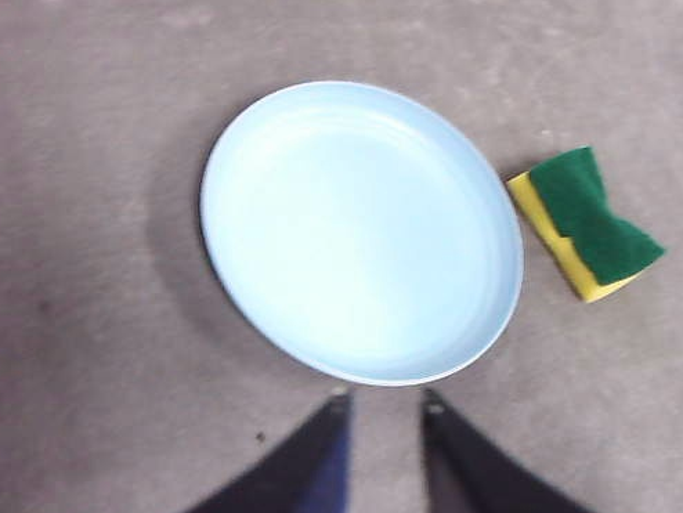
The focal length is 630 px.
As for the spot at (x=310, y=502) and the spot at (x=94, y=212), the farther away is the spot at (x=94, y=212).
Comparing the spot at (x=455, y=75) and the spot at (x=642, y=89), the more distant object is the spot at (x=642, y=89).
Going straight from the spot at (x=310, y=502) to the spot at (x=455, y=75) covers 44.1 cm.
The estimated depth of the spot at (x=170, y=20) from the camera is 42.8 cm.
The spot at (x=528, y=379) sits 39.4 cm from the camera.
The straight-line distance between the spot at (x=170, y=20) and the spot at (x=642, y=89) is 41.7 cm.
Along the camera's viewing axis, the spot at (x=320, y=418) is 12.8 cm out.
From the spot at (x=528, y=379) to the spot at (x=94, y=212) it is 27.6 cm.
